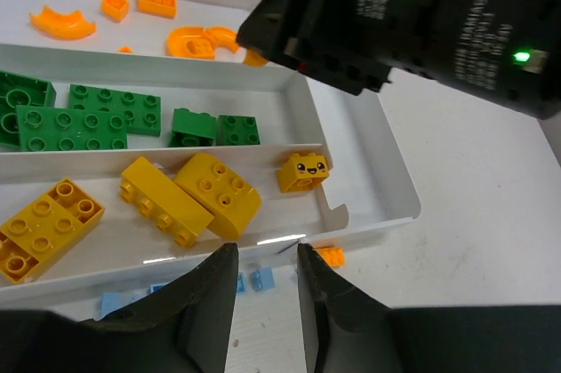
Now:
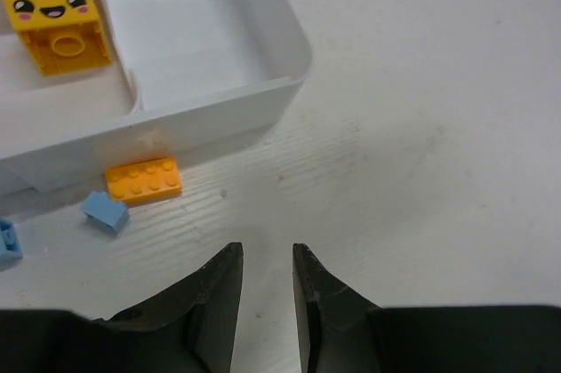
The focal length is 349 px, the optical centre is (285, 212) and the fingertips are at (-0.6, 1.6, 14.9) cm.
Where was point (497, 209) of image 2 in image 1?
[501, 303]
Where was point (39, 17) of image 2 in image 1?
[307, 173]
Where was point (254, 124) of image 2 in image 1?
[379, 235]
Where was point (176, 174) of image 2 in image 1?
[343, 256]
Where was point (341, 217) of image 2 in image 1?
[416, 294]
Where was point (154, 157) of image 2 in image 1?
[332, 245]
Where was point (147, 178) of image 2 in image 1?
[330, 257]
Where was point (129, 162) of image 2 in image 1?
[321, 246]
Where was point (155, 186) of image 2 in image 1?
[334, 261]
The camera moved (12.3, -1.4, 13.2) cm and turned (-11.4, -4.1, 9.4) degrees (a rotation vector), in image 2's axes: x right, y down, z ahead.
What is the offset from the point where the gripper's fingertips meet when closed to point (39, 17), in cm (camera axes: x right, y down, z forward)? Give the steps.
Match in image 1: (307, 173)
Lens distortion: small
Without the rotation = (307, 173) rotated by (11.4, 4.1, -9.4) degrees = (321, 94)
Disparity in x = 321 − 39 = 282 px
Pixels from centre = 321 − 285 = 36 px
Depth = (focal length × move right − pixels from centre × move ahead) ÷ disparity = (349 × 12.3 − 36 × 13.2) ÷ 282 = (4292.7 − 475.2) ÷ 282 = 3817.5 ÷ 282 = 13.5 cm
Right of the camera ≈ -9.6 cm
Down from the camera ≈ -7.7 cm
Offset = (right, down, depth) − fingertips = (-9.6, -7.7, 13.5) − (-0.6, 1.6, 14.9) = (-9.0, -9.3, -1.4) cm
If I closed now, would that point be between the fingertips? no
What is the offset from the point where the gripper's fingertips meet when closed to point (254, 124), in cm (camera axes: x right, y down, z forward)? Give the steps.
Match in image 1: (379, 235)
Lens distortion: small
Without the rotation = (379, 235) rotated by (11.4, 4.1, -9.4) degrees = (404, 147)
Disparity in x = 404 − 254 = 150 px
Pixels from centre = 404 − 285 = 119 px
Depth = (focal length × move right − pixels from centre × move ahead) ÷ disparity = (349 × 12.3 − 119 × 13.2) ÷ 150 = (4292.7 − 1570.8) ÷ 150 = 2721.9 ÷ 150 = 18.1 cm
Right of the camera = (x − centre x) × depth ÷ focal length = (254 − 285) × 18.1 ÷ 349 = -1.6 cm
Down from the camera = (y − centre y) × depth ÷ focal length = (124 − 212) × 18.1 ÷ 349 = -4.6 cm
Offset = (right, down, depth) − fingertips = (-1.6, -4.6, 18.1) − (-0.6, 1.6, 14.9) = (-1.0, -6.2, 3.2) cm
If I closed now, would that point be between the fingertips? no
